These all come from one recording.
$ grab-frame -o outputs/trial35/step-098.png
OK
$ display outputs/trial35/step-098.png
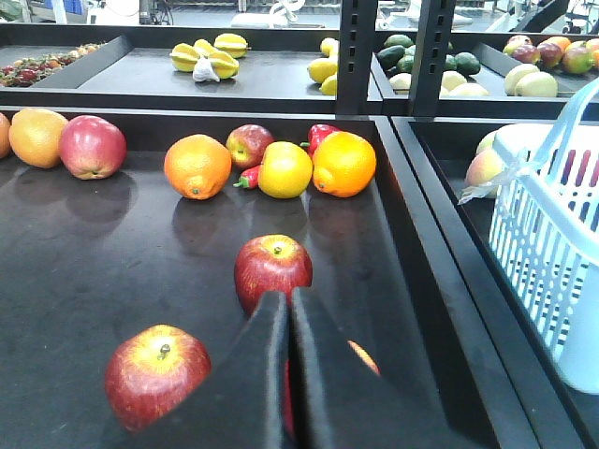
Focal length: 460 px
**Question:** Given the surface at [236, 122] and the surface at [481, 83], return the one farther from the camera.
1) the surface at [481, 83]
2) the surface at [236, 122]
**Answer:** 1

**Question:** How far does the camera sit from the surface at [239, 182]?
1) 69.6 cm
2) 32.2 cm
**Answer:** 1

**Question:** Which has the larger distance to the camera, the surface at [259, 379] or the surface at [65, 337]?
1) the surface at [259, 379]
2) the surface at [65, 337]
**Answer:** 2

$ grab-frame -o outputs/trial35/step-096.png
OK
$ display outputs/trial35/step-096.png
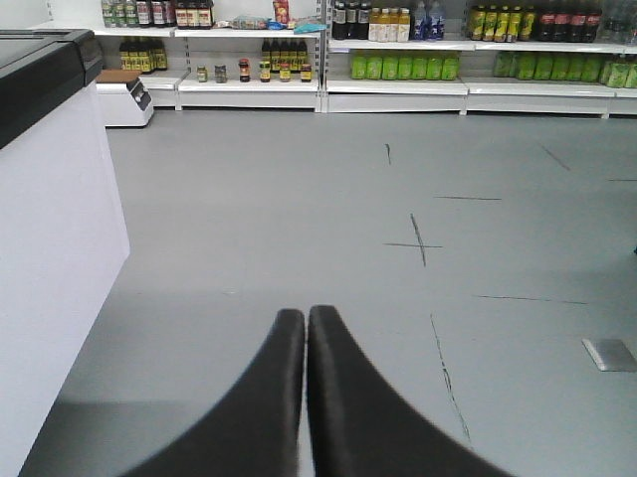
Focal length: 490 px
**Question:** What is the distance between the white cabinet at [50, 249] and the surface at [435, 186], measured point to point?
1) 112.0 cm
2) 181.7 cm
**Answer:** 2

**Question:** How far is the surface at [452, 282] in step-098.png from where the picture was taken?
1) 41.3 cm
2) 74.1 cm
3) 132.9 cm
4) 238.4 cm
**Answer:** 1

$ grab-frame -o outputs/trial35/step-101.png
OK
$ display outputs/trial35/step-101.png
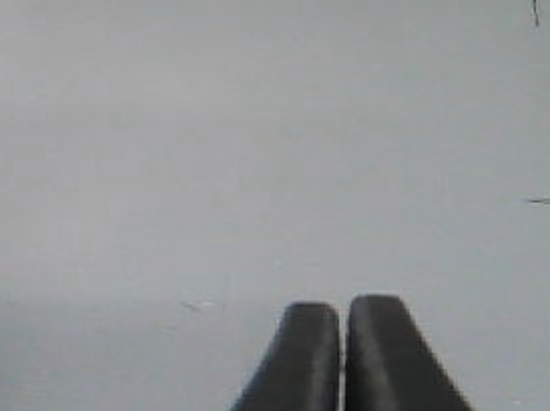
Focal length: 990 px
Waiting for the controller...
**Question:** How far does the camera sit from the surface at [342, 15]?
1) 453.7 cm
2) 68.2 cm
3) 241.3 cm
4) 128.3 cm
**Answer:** 3

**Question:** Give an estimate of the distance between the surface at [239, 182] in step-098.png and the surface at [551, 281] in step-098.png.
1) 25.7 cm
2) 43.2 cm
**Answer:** 2

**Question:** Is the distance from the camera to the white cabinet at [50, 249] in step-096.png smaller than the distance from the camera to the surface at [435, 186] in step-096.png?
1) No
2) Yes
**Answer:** 2

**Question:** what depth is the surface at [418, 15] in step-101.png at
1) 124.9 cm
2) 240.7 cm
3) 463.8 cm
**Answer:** 2

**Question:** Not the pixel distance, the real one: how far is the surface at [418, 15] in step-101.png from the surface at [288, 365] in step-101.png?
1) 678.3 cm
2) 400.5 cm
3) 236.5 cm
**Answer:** 3

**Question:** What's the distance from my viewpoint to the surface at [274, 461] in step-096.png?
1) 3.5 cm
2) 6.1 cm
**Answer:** 2

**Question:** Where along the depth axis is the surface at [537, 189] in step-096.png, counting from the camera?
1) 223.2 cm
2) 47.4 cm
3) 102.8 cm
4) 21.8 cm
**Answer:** 1

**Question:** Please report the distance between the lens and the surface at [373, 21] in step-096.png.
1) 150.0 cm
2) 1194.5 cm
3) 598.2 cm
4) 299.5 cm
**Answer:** 4

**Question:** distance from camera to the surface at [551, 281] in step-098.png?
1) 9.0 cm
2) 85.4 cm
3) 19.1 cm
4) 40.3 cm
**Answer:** 4

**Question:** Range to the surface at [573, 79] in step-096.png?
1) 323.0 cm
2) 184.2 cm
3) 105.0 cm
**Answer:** 1

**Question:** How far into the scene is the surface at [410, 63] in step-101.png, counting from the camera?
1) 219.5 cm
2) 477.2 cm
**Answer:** 1

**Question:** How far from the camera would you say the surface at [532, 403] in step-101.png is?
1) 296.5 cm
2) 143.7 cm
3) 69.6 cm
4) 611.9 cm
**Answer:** 2

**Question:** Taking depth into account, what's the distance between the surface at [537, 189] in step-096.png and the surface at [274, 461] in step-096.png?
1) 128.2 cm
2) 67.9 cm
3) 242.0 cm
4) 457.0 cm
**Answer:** 3

